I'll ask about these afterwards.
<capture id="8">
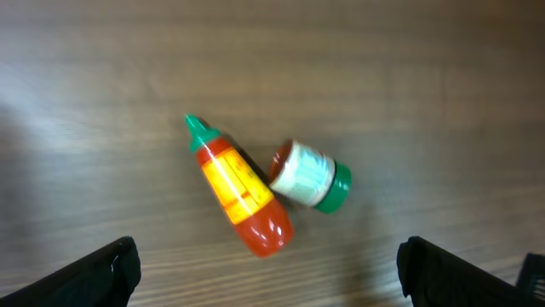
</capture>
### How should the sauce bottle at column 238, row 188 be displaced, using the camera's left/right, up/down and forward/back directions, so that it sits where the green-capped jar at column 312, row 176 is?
Right by 81 millimeters, up by 11 millimeters and forward by 8 millimeters.

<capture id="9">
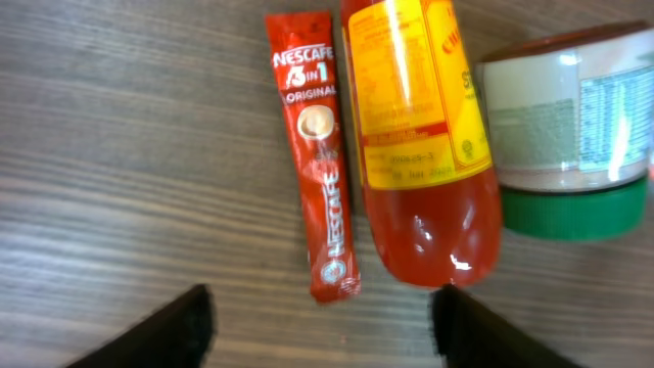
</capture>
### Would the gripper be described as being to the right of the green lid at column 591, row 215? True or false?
False.

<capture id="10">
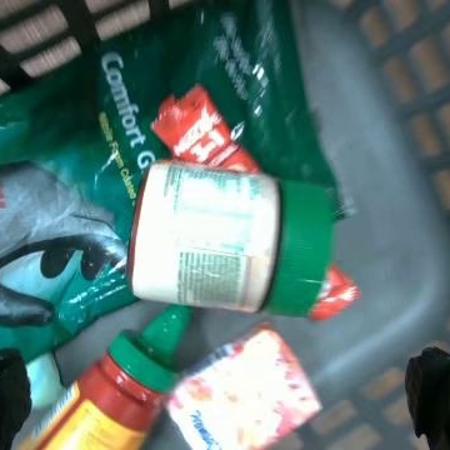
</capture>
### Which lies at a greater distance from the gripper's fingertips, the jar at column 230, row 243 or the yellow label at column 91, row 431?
The yellow label.

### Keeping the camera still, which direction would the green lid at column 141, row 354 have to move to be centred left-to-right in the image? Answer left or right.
Right.

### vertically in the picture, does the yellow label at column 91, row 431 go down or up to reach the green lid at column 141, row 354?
Up.

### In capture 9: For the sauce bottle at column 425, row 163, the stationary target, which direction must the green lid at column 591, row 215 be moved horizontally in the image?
Left.

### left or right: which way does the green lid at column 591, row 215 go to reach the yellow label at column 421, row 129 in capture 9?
Left.

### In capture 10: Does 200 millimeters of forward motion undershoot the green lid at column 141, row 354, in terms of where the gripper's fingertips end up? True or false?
False.

